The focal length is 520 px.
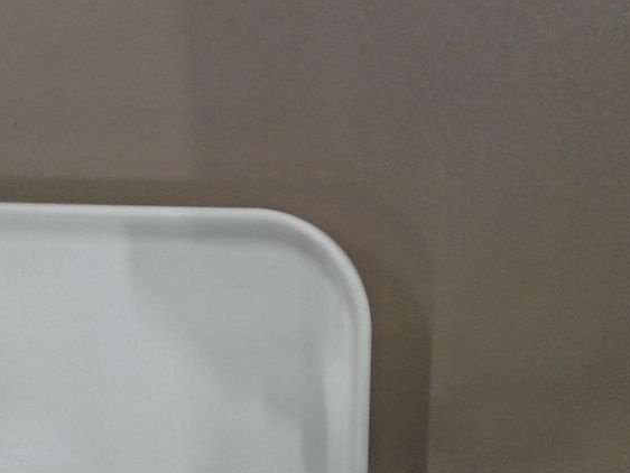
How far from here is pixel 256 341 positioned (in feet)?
0.54

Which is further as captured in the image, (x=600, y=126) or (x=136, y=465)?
(x=136, y=465)

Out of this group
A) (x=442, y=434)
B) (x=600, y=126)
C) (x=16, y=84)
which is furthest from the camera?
(x=16, y=84)

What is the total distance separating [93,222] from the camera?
167 mm

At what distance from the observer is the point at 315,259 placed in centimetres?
15.7

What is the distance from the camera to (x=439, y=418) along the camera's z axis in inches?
6.27

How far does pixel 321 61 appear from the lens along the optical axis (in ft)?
0.51

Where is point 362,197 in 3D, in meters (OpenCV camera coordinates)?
(0.014, -0.012, 0.156)

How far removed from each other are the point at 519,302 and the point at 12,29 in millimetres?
191

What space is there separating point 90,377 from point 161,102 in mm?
95

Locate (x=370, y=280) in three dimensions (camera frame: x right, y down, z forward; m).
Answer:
(0.017, 0.014, 0.158)

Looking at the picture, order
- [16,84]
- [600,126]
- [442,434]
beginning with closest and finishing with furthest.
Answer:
[600,126] < [442,434] < [16,84]

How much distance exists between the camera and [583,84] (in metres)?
0.14

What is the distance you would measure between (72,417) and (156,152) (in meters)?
0.10

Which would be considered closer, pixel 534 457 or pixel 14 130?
pixel 534 457

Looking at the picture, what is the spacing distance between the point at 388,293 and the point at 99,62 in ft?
0.40

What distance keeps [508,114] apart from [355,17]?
0.05m

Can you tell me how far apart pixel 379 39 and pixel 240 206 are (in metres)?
0.07

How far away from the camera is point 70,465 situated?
6.95 inches

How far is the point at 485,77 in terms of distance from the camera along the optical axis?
144 millimetres

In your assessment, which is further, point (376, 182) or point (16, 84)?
point (16, 84)

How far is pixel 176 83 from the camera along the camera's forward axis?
16.7cm

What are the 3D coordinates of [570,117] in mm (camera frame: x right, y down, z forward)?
(68, -32, 140)
